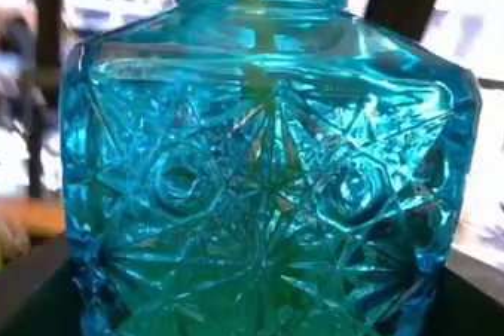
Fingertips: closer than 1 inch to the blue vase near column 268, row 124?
No

